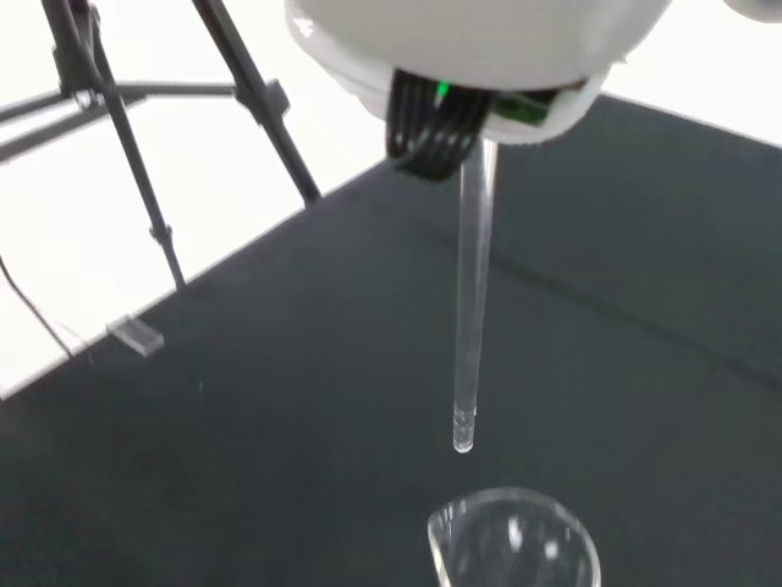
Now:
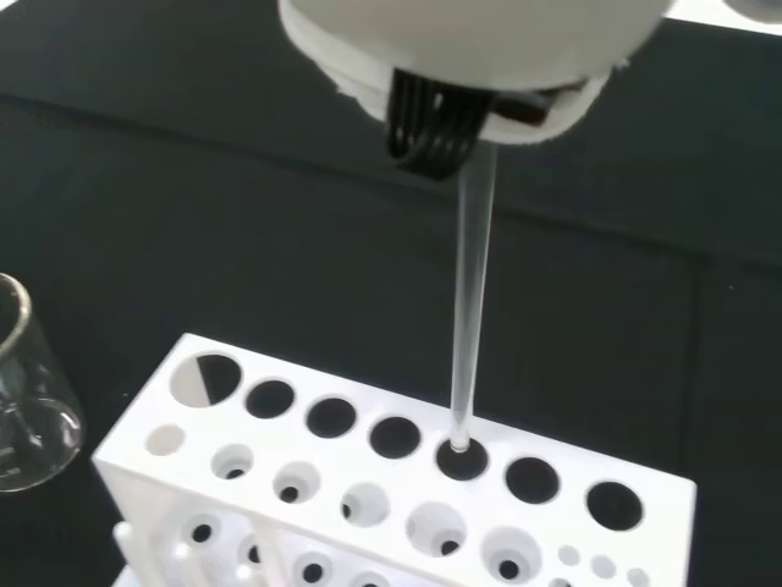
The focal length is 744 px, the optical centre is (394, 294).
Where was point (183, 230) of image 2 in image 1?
[637, 431]
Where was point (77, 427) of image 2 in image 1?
out of view
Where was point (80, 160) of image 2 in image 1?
[517, 322]
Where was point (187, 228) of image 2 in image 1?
[641, 429]
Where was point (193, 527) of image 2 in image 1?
out of view
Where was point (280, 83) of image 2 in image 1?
[719, 270]
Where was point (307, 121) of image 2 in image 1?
[758, 322]
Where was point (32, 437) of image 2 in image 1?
out of view
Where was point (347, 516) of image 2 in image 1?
out of view
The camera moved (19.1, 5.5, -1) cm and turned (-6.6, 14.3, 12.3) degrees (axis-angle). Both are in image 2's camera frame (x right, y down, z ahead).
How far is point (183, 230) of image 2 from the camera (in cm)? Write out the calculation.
In image 1: (637, 431)
Lens distortion: small
With the camera's turn undone = (637, 431) rotated by (6.6, -14.3, -12.3) degrees = (456, 307)
Parallax in x = 456 - 183 = 273 px
Pixels from centre = 456 - 394 = 62 px
Depth = (focal length * move right - pixels from centre * move ahead) / parallax = (744 * 19.1 - 62 * (-1)) / 273 = (14210.4 - (-62)) / 273 = 14272.4 / 273 = 52.3 cm
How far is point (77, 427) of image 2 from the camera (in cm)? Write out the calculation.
In image 1: out of view, so can't triangulate
Estimated depth ~ 40.9 cm
